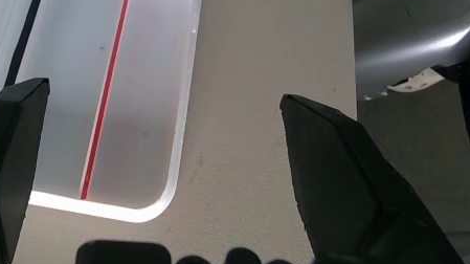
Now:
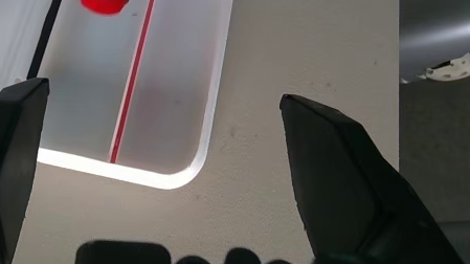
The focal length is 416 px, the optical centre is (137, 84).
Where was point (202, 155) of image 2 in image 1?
[172, 187]
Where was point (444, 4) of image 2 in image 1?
[398, 25]
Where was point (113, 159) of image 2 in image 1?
[84, 196]
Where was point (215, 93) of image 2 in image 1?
[182, 125]
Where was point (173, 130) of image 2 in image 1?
[142, 163]
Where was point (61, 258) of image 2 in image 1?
out of view
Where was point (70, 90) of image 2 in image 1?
hidden
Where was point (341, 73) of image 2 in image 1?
hidden
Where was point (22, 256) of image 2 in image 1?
out of view
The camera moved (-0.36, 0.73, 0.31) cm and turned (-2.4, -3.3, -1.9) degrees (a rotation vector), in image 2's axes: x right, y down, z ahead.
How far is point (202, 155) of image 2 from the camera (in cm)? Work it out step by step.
Match in image 1: (172, 187)
Lens distortion: small
Corrected for the turn = (172, 187) rotated by (2.4, 3.3, 1.9) degrees = (193, 171)
Parallax in y = 171 - 155 = 16 px
Pixels from centre = 171 - 84 = 87 px
Depth = (focal length · move down - pixels from centre · move ahead) / parallax = (416 · 0.73 - 87 · 0.31) / 16 = (303.68 - 26.97) / 16 = 276.71 / 16 = 17.3 cm
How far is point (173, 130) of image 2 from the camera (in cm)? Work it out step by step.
Match in image 1: (142, 163)
Lens distortion: small
Corrected for the turn = (142, 163) rotated by (2.4, 3.3, 1.9) degrees = (164, 146)
Parallax in y = 146 - 130 = 16 px
Pixels from centre = 146 - 84 = 62 px
Depth = (focal length · move down - pixels from centre · move ahead) / parallax = (416 · 0.73 - 62 · 0.31) / 16 = (303.68 - 19.22) / 16 = 284.46 / 16 = 17.8 cm
